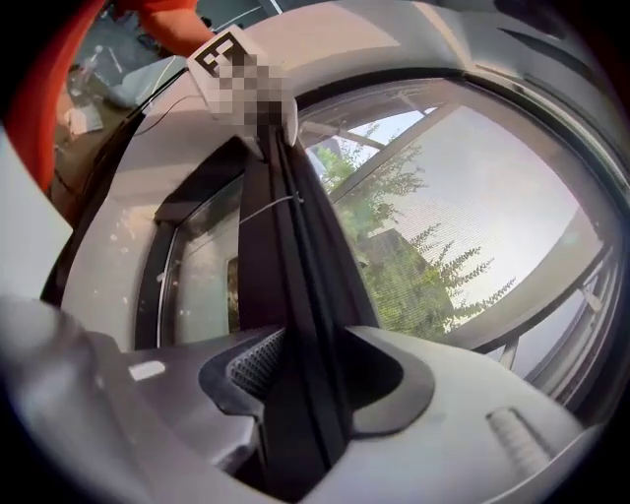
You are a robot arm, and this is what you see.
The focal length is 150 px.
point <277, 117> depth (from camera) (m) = 0.185
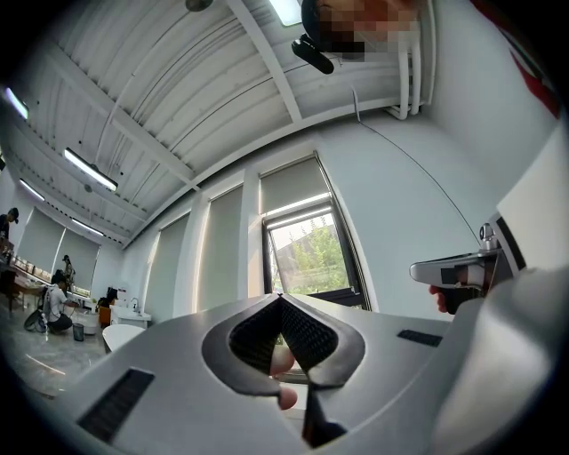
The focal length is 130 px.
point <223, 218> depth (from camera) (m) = 1.590
